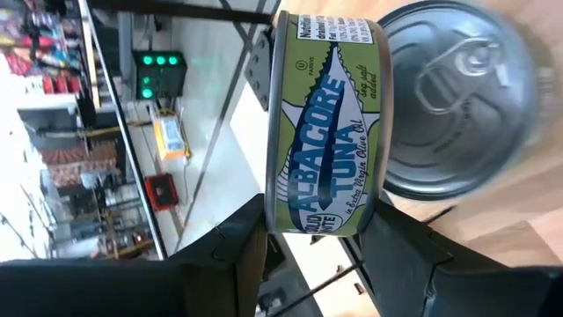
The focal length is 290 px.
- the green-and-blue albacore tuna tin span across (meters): 0.033
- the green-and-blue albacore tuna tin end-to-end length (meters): 0.067
